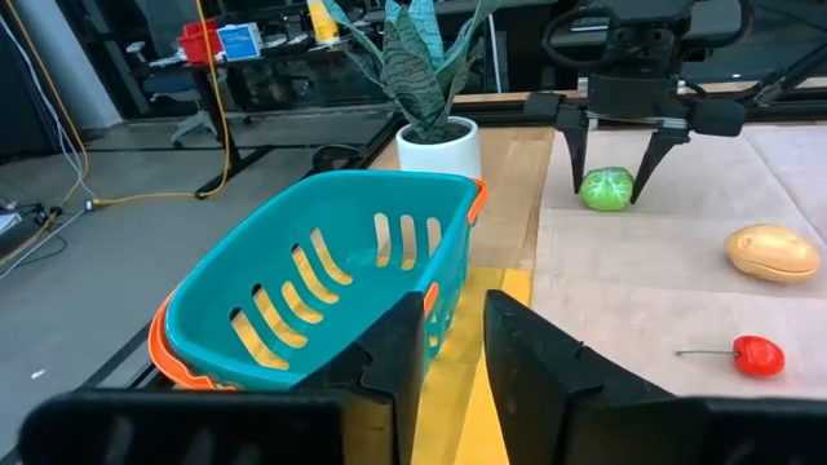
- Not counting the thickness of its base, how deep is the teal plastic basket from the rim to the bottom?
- roughly 9.6 centimeters
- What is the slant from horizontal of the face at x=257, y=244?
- roughly 89 degrees
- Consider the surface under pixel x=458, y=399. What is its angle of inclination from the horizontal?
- roughly 3 degrees
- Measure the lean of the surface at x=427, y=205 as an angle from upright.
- roughly 5 degrees
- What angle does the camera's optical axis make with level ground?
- roughly 32 degrees
